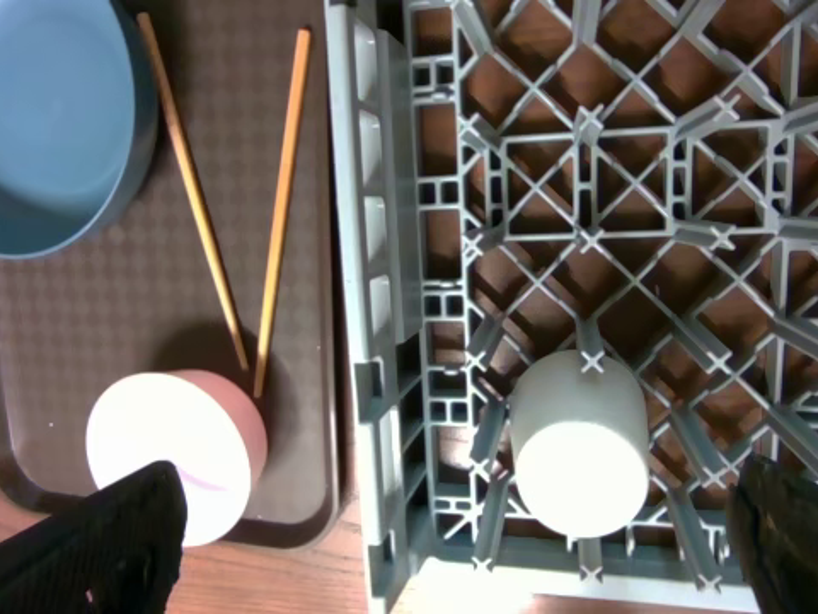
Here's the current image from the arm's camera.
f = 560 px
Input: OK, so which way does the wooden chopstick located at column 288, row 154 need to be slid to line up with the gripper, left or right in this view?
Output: right
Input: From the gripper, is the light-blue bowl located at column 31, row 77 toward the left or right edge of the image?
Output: left
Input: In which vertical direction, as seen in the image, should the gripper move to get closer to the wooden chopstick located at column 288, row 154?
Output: up
